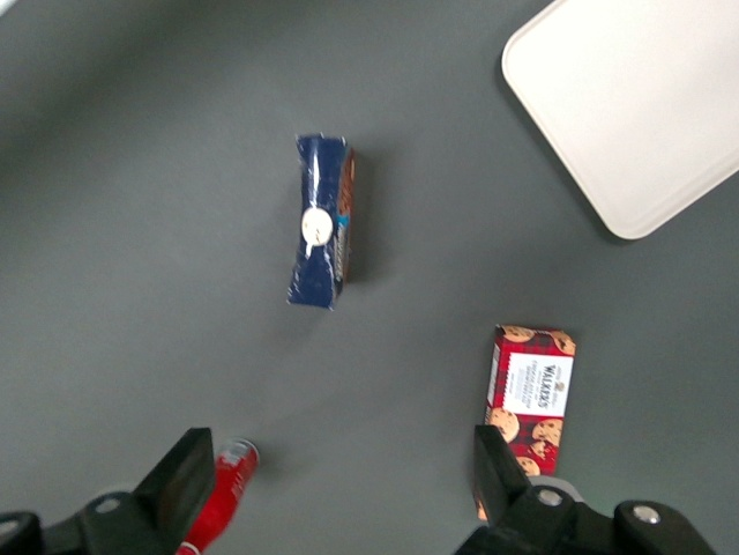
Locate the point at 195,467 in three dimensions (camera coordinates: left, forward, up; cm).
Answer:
(5.4, 13.5, -5.6)

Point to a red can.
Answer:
(228,488)

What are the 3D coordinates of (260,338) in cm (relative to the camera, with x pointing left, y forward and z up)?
(13.0, 51.8, -6.3)

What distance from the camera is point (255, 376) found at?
528mm

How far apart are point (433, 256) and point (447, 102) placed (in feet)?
0.526

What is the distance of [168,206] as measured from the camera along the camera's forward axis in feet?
1.620

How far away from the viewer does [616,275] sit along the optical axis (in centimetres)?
48.6

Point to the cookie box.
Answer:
(322, 221)

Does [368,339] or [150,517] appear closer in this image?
[150,517]

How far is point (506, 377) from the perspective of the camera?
481 mm

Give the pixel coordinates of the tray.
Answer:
(635, 104)

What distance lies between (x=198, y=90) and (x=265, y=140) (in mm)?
86

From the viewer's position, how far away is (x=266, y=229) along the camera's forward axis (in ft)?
1.621

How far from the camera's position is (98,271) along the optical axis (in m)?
0.510

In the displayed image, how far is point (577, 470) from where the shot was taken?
53.0 cm

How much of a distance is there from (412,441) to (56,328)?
1.452 feet

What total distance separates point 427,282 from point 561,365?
0.167 metres

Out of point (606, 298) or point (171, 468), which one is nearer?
point (171, 468)

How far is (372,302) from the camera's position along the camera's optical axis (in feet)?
1.657

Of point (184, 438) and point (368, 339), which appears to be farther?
point (368, 339)
